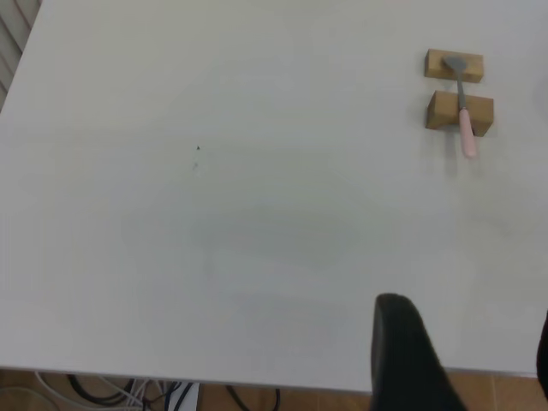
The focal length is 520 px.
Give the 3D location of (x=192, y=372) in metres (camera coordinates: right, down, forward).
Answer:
(-0.077, 0.141, 0.461)

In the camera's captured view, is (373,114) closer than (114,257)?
No

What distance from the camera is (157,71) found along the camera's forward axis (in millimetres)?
614

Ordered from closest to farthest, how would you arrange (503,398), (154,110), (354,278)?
(354,278) → (154,110) → (503,398)

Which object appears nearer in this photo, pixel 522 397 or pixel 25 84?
pixel 25 84

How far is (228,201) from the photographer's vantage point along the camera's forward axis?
53.8cm

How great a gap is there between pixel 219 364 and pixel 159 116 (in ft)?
0.922

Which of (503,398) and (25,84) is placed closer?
(25,84)

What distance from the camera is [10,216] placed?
1.733ft

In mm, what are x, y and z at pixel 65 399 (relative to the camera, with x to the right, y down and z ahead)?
(-539, 473, 1333)

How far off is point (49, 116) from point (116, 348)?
0.276m

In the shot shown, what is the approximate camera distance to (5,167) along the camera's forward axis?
554 mm

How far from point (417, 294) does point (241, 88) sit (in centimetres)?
30.1

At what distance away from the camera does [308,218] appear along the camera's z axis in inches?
20.87

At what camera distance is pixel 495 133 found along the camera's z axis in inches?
22.85

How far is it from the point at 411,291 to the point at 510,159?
0.192 metres

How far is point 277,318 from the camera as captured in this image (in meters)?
0.484

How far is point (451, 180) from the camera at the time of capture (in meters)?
0.552

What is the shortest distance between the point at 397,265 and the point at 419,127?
0.552ft

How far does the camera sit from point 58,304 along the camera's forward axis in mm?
488

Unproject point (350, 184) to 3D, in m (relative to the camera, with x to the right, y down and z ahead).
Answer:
(0.074, -0.029, 0.549)

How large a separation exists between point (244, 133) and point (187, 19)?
185mm

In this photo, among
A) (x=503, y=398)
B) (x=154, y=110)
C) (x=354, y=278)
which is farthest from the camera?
(x=503, y=398)
